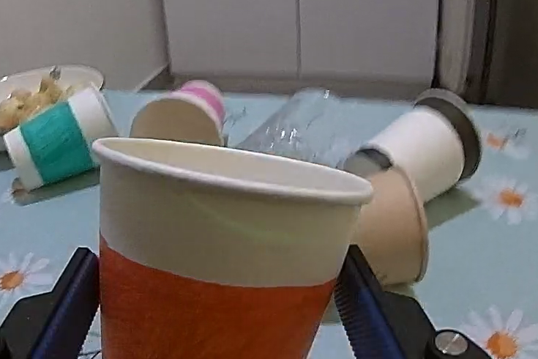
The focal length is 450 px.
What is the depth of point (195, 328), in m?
0.090
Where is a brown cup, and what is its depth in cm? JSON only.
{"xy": [395, 237], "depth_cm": 21.3}
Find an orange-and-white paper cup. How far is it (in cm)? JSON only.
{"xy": [219, 318], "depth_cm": 9.0}
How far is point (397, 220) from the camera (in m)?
0.214
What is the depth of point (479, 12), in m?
1.078
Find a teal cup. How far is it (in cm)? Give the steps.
Position in the image: (58, 146)
Edge pixels: (46, 108), (79, 175)
Size in pixels = √((79 - 46)² + (175 - 108)²) = 75 px
True size ≈ 6.4 cm
Distance = focal length × true size / size in pixels = 450 × 6.4 / 75 = 38.4 cm
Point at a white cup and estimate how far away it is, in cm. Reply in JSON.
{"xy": [428, 146], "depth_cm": 28.0}
